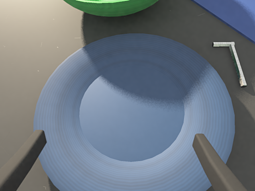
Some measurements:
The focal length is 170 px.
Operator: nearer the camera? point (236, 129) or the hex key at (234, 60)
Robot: point (236, 129)
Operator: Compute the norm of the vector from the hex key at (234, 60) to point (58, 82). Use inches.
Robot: 8.2 in
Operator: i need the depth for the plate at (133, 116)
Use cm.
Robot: 18.2 cm
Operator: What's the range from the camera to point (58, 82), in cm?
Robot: 19.8 cm
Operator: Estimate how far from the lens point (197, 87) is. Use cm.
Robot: 18.6 cm
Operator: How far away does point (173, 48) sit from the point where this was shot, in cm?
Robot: 21.0 cm
